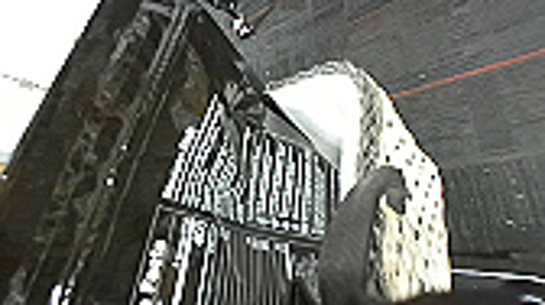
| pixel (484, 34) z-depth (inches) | 28.1 |
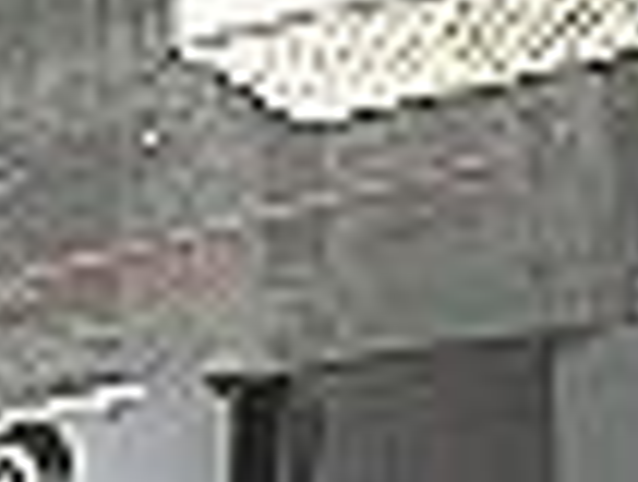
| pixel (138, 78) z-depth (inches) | 42.1 |
